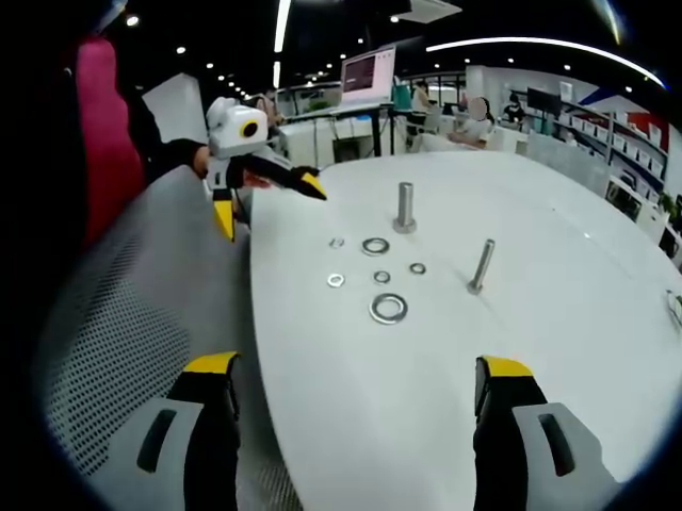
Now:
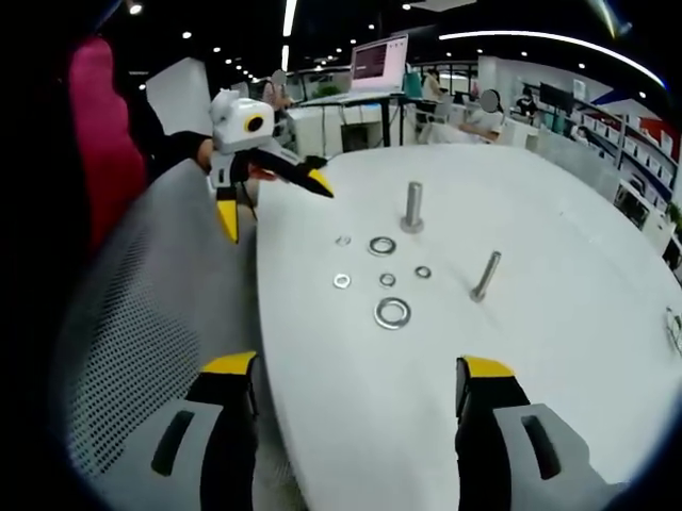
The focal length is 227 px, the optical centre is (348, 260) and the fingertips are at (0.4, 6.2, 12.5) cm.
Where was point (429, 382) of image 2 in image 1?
[429, 377]
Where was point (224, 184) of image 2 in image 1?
[220, 186]
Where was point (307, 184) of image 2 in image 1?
[301, 188]
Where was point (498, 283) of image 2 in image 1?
[493, 275]
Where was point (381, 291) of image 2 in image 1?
[375, 288]
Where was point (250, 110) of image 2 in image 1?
[246, 116]
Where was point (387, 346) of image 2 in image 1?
[383, 341]
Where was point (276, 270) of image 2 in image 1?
[270, 273]
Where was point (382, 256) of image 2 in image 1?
[375, 255]
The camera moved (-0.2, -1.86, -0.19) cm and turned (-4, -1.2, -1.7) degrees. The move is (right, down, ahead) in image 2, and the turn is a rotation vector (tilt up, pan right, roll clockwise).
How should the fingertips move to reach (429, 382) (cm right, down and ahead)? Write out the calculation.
In image 1: (429, 377)
Lens distortion: too large to triangulate
Depth by eye ≈ 15.7 cm
Right of the camera ≈ 6.6 cm
Down from the camera ≈ 10.0 cm
From the fingertips = (right, down, depth) − fingertips = (6.6, 10.0, 15.7) − (0.4, 6.2, 12.5) = (6.2, 3.8, 3.2) cm
Between the fingers? no
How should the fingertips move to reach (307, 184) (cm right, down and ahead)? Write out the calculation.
In image 1: (301, 188)
Lens distortion: small
Corrected for the turn = (301, 188) rotated by (4, 1.2, 1.7) degrees = (307, 169)
Shift in y = 169 − 184 = -15 px
Pixels from centre = 169 − 260 = -91 px
Depth = (focal length × move down − pixels from centre × move ahead) / shift = (227 × (-1.86) − (-91) × (-0.19)) / (-15) = (-422.22 − 17.29) / (-15) = -439.51 / (-15) = 29.3 cm
Right of the camera ≈ -5.6 cm
Down from the camera ≈ -10.4 cm
From the fingertips = (right, down, depth) − fingertips = (-5.6, -10.4, 29.3) − (0.4, 6.2, 12.5) = (-6.0, -16.6, 16.8) cm
Between the fingers? no
